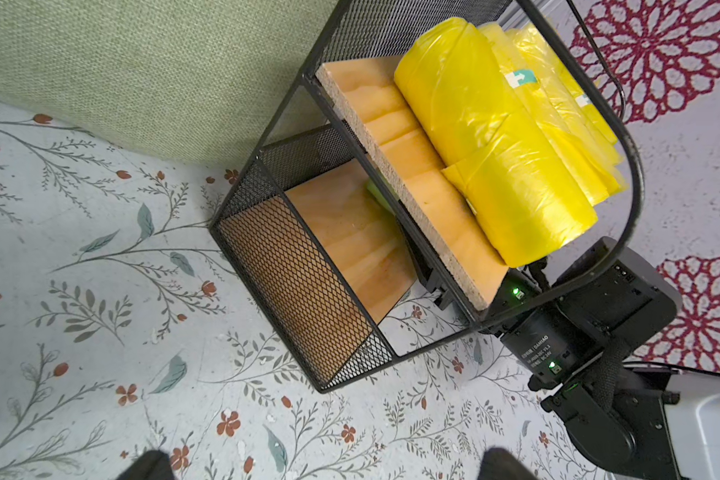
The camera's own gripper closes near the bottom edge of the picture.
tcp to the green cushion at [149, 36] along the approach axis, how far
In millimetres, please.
161 mm

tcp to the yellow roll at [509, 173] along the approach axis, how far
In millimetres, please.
132 mm

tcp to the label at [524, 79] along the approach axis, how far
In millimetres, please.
201 mm

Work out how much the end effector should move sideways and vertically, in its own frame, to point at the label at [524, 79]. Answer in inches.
4.8 in right, 3.1 in up

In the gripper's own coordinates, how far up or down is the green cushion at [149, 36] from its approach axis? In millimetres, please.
98 mm up

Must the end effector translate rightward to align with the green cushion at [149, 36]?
Nope

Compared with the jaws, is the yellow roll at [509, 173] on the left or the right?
Right

